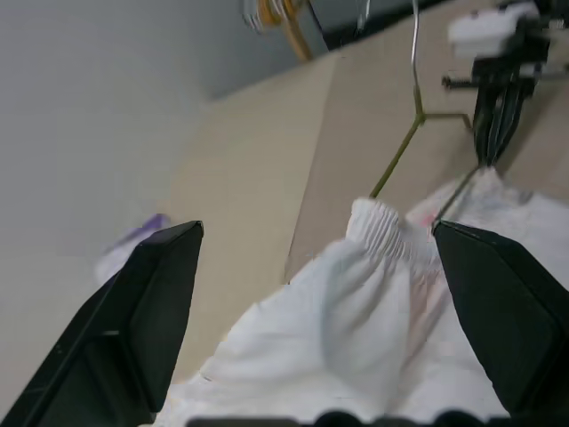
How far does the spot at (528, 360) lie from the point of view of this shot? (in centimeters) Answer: 6.6 cm from the camera.
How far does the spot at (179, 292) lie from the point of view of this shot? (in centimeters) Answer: 8.1 cm from the camera.
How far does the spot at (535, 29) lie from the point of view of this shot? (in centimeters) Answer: 26.8 cm from the camera.
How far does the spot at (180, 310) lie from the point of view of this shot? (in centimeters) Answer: 8.1 cm from the camera.
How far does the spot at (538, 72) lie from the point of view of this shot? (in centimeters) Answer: 28.4 cm from the camera.
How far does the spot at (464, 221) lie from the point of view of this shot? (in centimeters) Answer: 31.6 cm from the camera.
